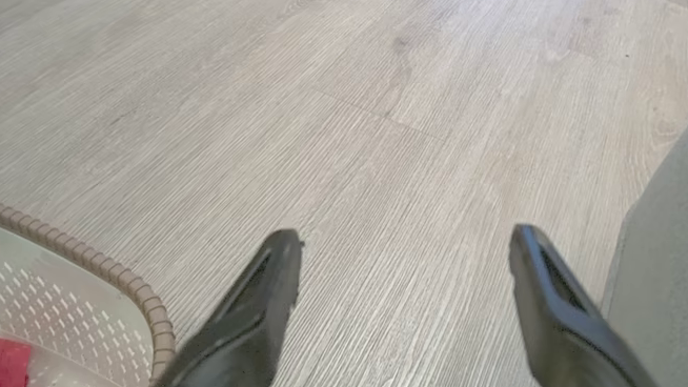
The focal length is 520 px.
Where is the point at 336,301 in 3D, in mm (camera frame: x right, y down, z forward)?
(-5, 95, 471)

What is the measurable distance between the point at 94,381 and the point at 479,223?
35.8 cm

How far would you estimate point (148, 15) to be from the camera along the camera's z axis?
730 millimetres

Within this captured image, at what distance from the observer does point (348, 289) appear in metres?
0.48

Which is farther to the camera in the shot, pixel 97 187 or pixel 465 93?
pixel 465 93

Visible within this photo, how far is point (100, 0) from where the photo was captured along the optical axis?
74.5cm

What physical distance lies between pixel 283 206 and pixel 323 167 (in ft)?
0.22

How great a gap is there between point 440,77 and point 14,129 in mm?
493

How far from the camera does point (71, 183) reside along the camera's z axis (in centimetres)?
53.6

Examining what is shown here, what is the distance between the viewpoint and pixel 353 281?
1.591ft

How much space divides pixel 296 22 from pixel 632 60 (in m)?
0.52

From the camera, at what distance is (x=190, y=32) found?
71.1 centimetres

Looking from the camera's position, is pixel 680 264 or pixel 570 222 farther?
pixel 570 222

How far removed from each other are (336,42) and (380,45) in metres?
0.06

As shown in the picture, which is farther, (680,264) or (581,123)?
(581,123)

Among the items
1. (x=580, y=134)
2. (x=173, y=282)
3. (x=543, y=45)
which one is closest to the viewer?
(x=173, y=282)

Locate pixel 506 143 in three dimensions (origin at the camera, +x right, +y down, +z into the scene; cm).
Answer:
(19.7, -5.9, 61.4)

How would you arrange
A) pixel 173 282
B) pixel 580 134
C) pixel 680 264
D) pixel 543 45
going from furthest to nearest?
pixel 543 45
pixel 580 134
pixel 173 282
pixel 680 264

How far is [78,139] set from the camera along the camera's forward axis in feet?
1.88

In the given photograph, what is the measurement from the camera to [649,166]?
60.5 cm

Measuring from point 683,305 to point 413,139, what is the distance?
0.41 meters

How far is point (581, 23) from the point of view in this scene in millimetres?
820

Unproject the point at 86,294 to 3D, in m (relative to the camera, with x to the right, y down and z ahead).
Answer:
(-0.147, 0.058, 0.323)
